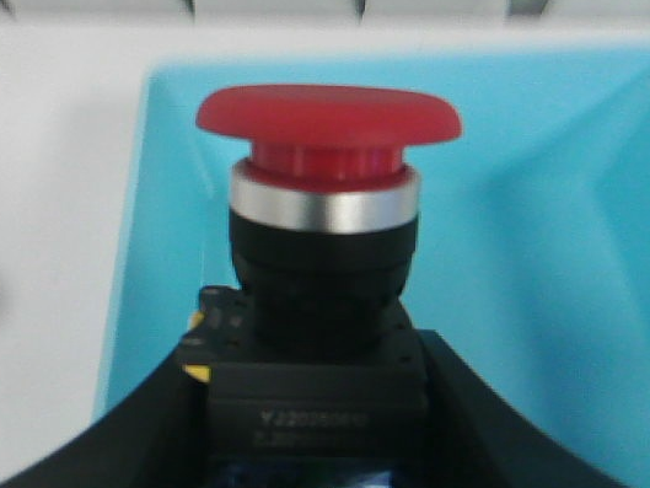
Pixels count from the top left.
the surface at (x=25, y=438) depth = 29.0 centimetres.
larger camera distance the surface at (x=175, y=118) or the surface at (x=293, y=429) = The surface at (x=175, y=118).
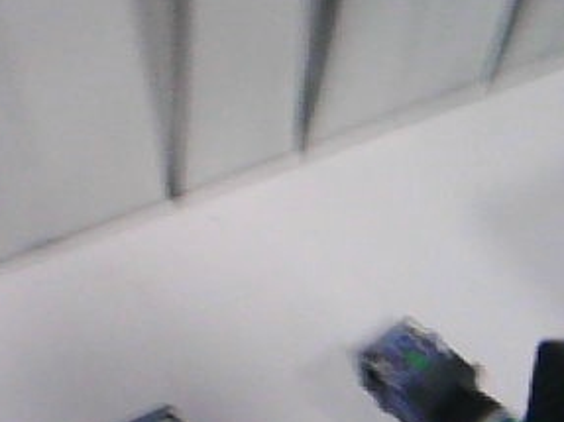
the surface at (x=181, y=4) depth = 41.5 centimetres.
